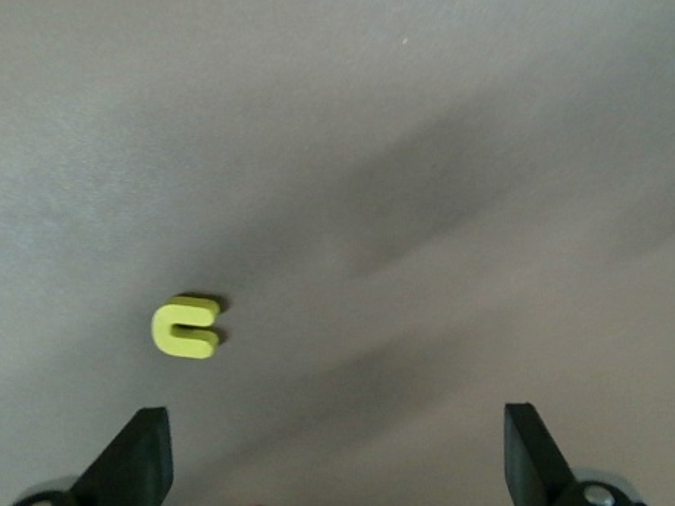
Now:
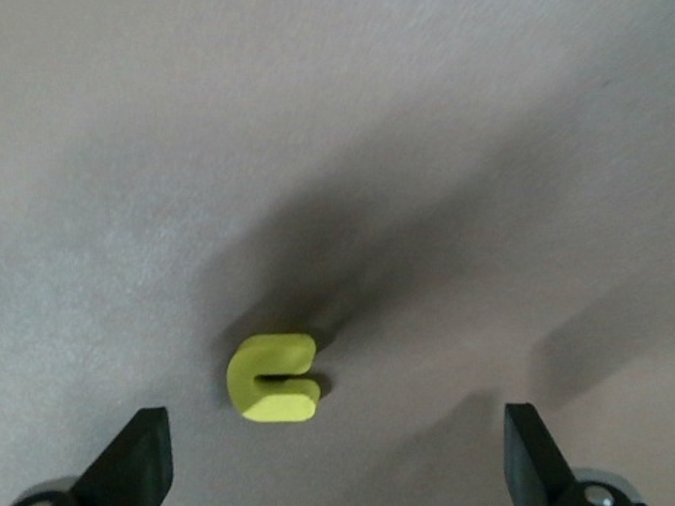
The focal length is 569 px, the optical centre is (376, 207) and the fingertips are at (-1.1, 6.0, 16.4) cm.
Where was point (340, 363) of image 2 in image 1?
[239, 319]
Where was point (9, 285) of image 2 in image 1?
[4, 235]
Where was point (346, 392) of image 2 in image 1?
[237, 343]
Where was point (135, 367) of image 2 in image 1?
[88, 306]
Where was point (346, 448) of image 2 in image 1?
[231, 381]
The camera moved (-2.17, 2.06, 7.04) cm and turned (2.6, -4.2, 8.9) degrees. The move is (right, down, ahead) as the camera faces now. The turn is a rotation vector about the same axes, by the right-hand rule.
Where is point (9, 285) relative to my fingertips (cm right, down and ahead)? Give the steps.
In image 1: (4, 235)
Lens distortion: small
Corrected for the turn = (4, 235) rotated by (-2.6, 4.2, -8.9) degrees = (69, 311)
Shift in x = 69 − 9 = 60 px
Pixels from centre = 69 − 376 = -307 px
Depth = (focal length × move right − pixels from centre × move ahead) ÷ shift = (569 × (-2.17) − (-307) × 7.04) ÷ 60 = (-1234.73 − (-2161.28)) ÷ 60 = 926.55 ÷ 60 = 15.4 cm
Right of the camera = (x − centre x) × depth ÷ focal length = (9 − 376) × 15.4 ÷ 569 = -9.9 cm
Down from the camera = (y − centre y) × depth ÷ focal length = (285 − 207) × 15.4 ÷ 569 = 2.1 cm
From the fingertips = (right, down, depth) − fingertips = (-9.9, 2.1, 15.4) − (-1.1, 6.0, 16.4) = (-8.8, -3.9, -1.0) cm
Between the fingers? no
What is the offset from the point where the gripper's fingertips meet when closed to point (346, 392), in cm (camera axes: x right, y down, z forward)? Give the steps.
In image 1: (237, 343)
Lens distortion: small
Corrected for the turn = (237, 343) rotated by (-2.6, 4.2, -8.9) degrees = (303, 385)
Shift in x = 303 − 346 = -43 px
Pixels from centre = 303 − 376 = -73 px
Depth = (focal length × move right − pixels from centre × move ahead) ÷ shift = (569 × (-2.17) − (-73) × 7.04) ÷ (-43) = (-1234.73 − (-513.92)) ÷ (-43) = -720.81 ÷ (-43) = 16.8 cm
Right of the camera = (x − centre x) × depth ÷ focal length = (346 − 376) × 16.8 ÷ 569 = -0.9 cm
Down from the camera = (y − centre y) × depth ÷ focal length = (392 − 207) × 16.8 ÷ 569 = 5.5 cm
From the fingertips = (right, down, depth) − fingertips = (-0.9, 5.5, 16.8) − (-1.1, 6.0, 16.4) = (0.2, -0.5, 0.4) cm
Between the fingers? yes
